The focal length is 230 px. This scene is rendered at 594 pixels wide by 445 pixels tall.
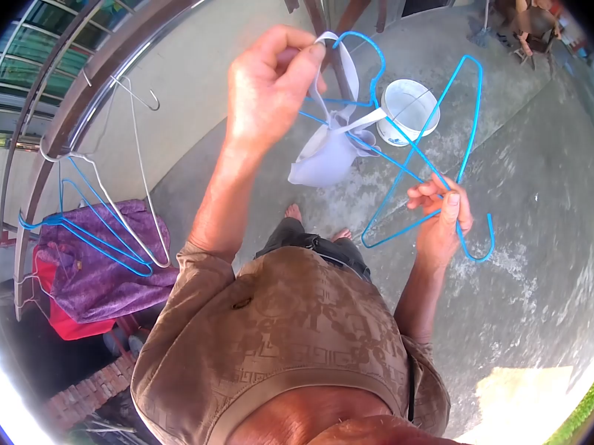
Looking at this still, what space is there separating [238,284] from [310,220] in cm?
107.7

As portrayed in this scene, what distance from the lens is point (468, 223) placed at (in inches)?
9.35

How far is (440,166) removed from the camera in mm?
1139

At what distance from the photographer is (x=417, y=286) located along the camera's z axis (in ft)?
1.036

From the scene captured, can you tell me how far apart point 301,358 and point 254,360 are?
40 millimetres

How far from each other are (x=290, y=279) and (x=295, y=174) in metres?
0.207

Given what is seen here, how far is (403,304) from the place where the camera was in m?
0.348

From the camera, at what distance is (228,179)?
21.9cm

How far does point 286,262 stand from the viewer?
36.2 centimetres

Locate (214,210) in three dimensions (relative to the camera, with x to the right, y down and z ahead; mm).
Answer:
(-97, -15, 257)

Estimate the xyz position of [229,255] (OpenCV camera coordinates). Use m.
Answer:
(-0.103, 0.050, 0.337)

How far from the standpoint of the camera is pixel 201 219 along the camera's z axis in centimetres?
27.4

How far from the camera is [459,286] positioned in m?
1.243

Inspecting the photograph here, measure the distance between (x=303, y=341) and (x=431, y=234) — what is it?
0.209 m

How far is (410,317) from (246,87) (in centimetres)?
39.2

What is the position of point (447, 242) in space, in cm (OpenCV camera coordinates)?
(19.7, 2.4, 25.2)

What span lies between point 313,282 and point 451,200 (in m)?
0.203

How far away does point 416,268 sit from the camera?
322 millimetres
